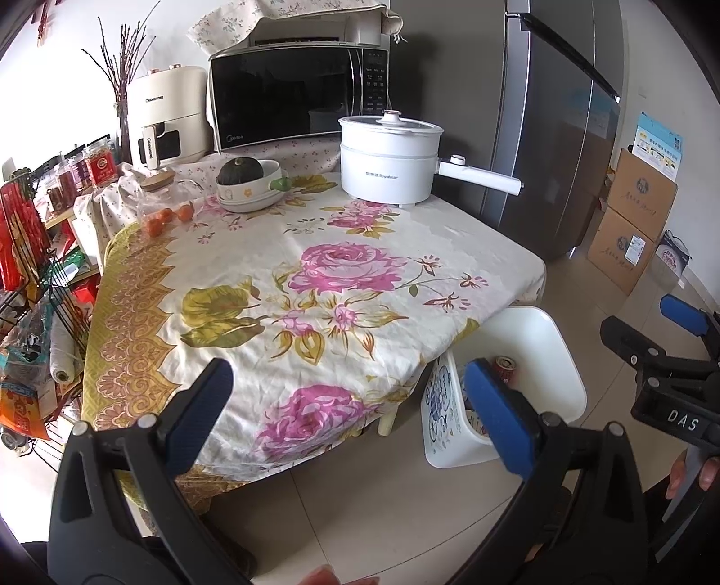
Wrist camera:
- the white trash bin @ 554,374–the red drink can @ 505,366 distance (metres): 0.112
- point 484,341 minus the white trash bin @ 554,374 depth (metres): 0.109
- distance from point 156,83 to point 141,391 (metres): 0.693
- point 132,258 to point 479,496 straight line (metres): 0.840
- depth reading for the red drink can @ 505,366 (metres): 0.456
